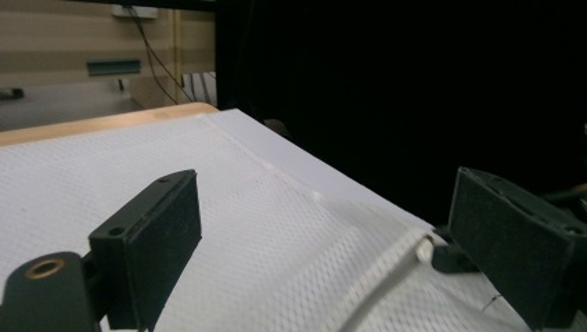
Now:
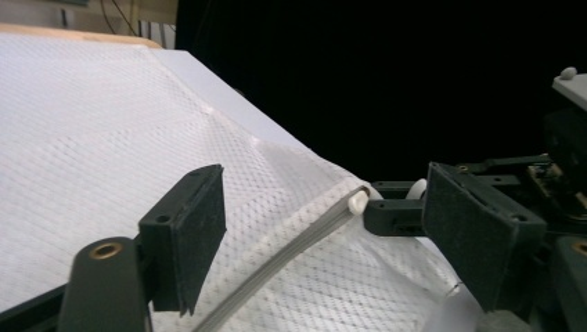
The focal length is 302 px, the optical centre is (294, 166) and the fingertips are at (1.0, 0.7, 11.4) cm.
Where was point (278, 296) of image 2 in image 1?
out of view
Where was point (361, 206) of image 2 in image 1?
[428, 255]
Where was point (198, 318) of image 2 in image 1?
out of view
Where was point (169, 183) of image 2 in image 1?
[252, 241]
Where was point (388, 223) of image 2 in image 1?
[454, 264]
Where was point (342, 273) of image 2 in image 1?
[419, 312]
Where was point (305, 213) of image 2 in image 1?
[382, 264]
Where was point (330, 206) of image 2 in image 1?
[401, 256]
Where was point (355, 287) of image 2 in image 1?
[433, 324]
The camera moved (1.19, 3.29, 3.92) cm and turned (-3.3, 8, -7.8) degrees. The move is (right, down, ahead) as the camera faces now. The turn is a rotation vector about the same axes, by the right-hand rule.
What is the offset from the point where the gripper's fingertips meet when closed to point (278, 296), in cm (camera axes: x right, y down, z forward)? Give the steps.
In image 1: out of view, so can't triangulate
Estimated depth ≈ 19.1 cm
Right of the camera = (x − centre x) × depth / focal length = (278 − 294) × 19.1 / 302 = -1.0 cm
Down from the camera = (y − centre y) × depth / focal length = (296 − 166) × 19.1 / 302 = 8.2 cm
Offset = (right, down, depth) − fingertips = (-1.0, 8.2, 19.1) − (1.0, 0.7, 11.4) = (-2.0, 7.5, 7.7) cm
Would the fingertips close on that exact spot? no
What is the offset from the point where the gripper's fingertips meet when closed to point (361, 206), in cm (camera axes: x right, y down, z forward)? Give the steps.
In image 1: (428, 255)
Lens distortion: small
Corrected for the turn = (428, 255) rotated by (3.3, -8, 7.8) degrees = (368, 246)
Parallax in y = 246 − 206 = 40 px
Pixels from centre = 246 − 166 = 80 px
Depth = (focal length × move down − pixels from centre × move ahead) / parallax = (302 × 3.29 − 80 × 3.92) / 40 = (993.58 − 313.6) / 40 = 679.98 / 40 = 17.0 cm
Right of the camera = (x − centre x) × depth / focal length = (361 − 294) × 17.0 / 302 = 3.8 cm
Down from the camera = (y − centre y) × depth / focal length = (206 − 166) × 17.0 / 302 = 2.3 cm
Offset = (right, down, depth) − fingertips = (3.8, 2.3, 17.0) − (1.0, 0.7, 11.4) = (2.8, 1.6, 5.6) cm
Would the fingertips close on that exact spot? no
